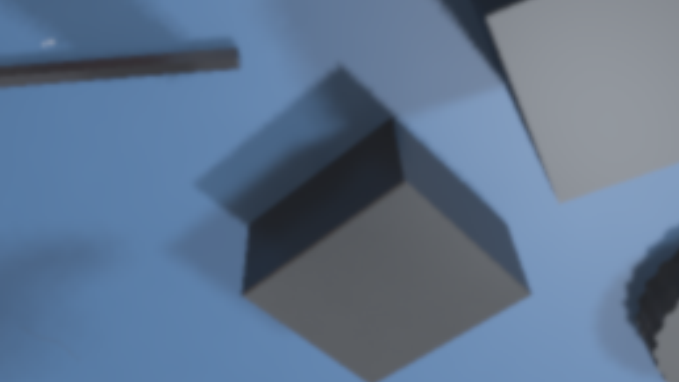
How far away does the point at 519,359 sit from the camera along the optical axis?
20.5 centimetres

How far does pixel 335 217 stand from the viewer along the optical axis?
0.14 metres

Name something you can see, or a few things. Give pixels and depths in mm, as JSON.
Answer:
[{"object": "block", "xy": [382, 256], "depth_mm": 146}, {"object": "cube", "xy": [632, 14], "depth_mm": 97}]

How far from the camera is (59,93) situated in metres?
0.14

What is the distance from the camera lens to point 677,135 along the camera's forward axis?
11.1 cm
